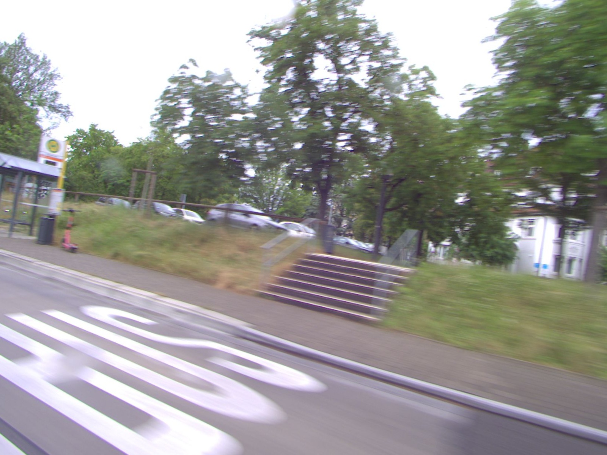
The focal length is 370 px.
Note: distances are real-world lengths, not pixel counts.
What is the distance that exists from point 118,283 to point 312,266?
4.42 metres

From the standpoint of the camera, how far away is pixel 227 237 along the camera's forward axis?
10884 millimetres

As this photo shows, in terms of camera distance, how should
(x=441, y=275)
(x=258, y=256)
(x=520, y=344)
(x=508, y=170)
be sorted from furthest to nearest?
(x=508, y=170) > (x=258, y=256) > (x=441, y=275) > (x=520, y=344)

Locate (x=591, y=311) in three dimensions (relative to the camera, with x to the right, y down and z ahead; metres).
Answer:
(5.39, 1.53, 7.10)

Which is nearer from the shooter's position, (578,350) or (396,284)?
(578,350)

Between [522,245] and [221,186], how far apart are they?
129 feet

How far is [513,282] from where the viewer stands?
8.06 metres

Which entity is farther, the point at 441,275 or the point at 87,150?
the point at 87,150

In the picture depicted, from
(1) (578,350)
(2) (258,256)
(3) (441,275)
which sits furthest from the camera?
(2) (258,256)

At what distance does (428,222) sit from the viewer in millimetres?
23300

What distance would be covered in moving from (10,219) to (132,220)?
6.08 meters

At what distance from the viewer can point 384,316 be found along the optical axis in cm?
720

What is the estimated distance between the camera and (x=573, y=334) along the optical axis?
642 cm

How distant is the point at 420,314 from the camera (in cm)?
714

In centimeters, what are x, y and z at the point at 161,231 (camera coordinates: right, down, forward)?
(-468, 12, 1218)

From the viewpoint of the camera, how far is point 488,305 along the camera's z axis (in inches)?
289

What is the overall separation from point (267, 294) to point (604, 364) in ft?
19.0

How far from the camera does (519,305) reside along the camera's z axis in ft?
24.1

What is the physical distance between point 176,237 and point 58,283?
450 cm

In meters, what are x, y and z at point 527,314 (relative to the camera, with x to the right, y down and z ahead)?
(4.09, 1.54, 6.89)

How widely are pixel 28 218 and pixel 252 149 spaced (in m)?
13.0

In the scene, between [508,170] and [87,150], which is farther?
[87,150]

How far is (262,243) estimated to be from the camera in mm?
10308
